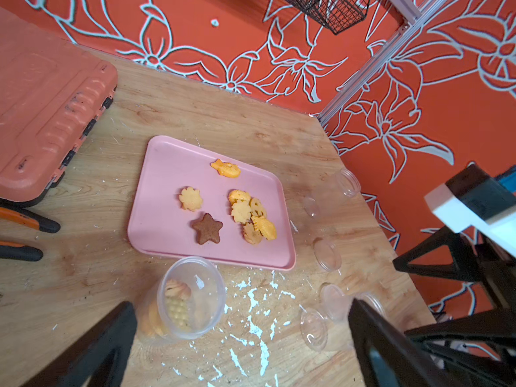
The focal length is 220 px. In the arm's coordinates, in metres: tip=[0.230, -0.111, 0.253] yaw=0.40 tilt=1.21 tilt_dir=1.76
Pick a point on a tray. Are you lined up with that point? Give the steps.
Tray: at (165, 173)
Spot straight below the gripper: (139, 356)
Error right in the picture ≈ -0.023 m (measured parallel to the ground, though from here the point appears right of the landing spot)
Error up in the picture ≈ 0.252 m
Picture right, in the arm's axes = (cos(yaw), sin(yaw)) = (cos(0.40), sin(0.40)) = (0.921, 0.389)
Picture up, in the arm's axes = (-sin(yaw), cos(yaw)) = (-0.389, 0.921)
Move = error right × picture right + error up × picture up = -0.023 × (0.921, 0.389) + 0.252 × (-0.389, 0.921) = (-0.119, 0.223) m
New position = tip + move = (0.230, -0.111) + (-0.119, 0.223) = (0.111, 0.112) m
Distance to move = √((-0.119)² + 0.223²) = 0.253 m
Lined up (within 0.02 m)? 0.253 ≥ 0.02, so no
